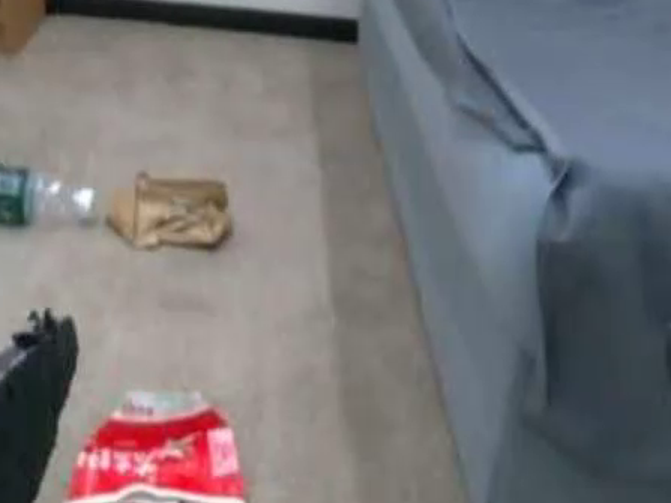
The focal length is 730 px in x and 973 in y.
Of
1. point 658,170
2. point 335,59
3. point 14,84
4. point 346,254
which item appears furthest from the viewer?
point 335,59

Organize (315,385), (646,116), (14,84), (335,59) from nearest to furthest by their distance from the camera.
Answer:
(646,116) < (315,385) < (14,84) < (335,59)

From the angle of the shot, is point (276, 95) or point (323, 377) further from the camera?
point (276, 95)

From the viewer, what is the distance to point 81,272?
1.00 metres

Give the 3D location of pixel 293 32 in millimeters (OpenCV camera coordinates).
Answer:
(-113, -436, 2018)

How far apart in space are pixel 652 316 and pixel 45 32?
1.64 meters

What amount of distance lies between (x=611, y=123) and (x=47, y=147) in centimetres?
100.7

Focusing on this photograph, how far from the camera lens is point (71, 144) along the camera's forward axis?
4.352 feet

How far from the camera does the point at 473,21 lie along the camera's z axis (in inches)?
33.58

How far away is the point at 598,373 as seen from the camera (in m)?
0.56

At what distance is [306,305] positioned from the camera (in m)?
1.01

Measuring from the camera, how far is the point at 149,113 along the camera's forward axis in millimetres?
1485

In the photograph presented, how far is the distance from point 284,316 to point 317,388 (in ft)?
0.44

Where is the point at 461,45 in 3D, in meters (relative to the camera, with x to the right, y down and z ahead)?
(0.134, -0.162, 0.804)

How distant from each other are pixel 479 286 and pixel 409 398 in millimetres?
210

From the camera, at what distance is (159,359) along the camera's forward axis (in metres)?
0.87

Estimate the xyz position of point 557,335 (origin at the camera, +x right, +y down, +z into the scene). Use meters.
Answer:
(0.168, 0.049, 0.556)

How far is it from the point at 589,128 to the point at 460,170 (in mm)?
123

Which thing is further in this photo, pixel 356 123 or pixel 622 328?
pixel 356 123

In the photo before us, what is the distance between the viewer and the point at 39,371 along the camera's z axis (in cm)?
9.7

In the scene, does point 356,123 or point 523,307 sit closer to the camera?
point 523,307

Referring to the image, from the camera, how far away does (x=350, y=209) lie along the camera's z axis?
1.25 m

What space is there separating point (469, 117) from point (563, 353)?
0.21 metres
